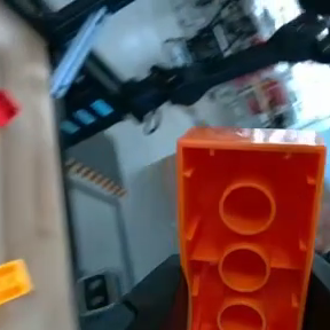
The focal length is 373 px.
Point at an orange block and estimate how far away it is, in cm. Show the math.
Pixel: (245, 258)
Endpoints: (178, 247), (312, 255)
Size in the image = √((312 - 178)² + (255 - 247)²) = 134 px
Actual size ≈ 3.2 cm
Depth = focal length · actual size / size in the image = 373 · 3.2 / 134 = 8.9 cm
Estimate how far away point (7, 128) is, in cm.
43.9
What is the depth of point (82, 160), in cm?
219.8
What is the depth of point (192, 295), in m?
0.10
